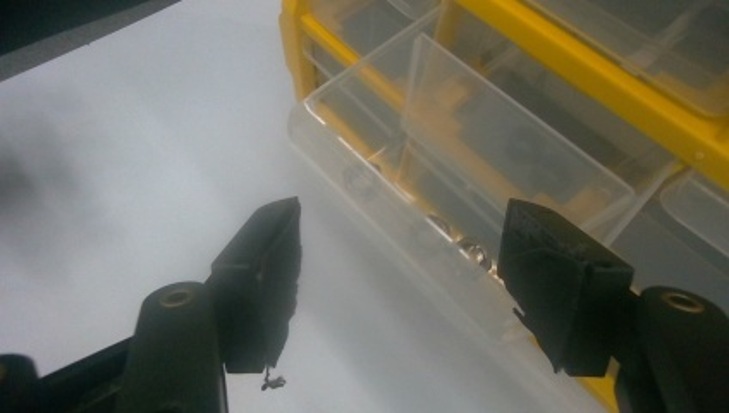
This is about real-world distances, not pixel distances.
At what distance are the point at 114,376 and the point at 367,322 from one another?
0.848 feet

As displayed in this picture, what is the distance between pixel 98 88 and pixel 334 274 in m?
0.33

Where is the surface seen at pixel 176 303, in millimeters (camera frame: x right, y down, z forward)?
(-33, 17, 65)

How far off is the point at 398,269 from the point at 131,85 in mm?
346

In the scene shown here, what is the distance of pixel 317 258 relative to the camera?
32.8 cm

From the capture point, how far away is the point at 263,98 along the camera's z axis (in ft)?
1.31

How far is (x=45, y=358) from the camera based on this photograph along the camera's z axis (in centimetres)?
28.7

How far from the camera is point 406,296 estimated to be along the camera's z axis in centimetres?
31.6

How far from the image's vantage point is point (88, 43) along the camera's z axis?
0.43 m

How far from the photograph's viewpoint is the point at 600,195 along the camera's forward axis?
0.503 feet

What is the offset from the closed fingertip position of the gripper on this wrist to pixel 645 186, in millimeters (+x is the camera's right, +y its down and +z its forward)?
(99, -14, 29)

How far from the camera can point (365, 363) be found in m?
0.29

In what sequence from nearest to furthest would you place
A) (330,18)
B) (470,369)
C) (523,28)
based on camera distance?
(523,28) < (330,18) < (470,369)

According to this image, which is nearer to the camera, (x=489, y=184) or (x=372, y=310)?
(x=489, y=184)

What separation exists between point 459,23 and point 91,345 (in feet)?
1.14

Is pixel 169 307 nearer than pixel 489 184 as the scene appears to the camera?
Yes

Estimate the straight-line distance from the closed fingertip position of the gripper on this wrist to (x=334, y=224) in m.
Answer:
0.23

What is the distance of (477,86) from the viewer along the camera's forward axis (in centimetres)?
17.3

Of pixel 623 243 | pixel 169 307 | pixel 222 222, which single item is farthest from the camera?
pixel 222 222

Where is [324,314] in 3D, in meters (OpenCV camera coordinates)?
(-0.033, 0.089, 0.309)

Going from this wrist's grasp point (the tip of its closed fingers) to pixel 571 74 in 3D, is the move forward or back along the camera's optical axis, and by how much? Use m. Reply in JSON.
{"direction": "forward", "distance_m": 0.036}

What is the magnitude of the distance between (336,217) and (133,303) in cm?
18.3

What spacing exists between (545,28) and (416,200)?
194mm

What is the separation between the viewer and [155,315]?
0.06 metres

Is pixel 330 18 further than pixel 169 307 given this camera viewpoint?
Yes

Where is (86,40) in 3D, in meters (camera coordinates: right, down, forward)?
(-0.321, -0.192, 0.429)

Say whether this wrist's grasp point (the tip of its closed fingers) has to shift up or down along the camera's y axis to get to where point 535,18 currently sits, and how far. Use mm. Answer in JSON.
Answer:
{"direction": "up", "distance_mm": 82}
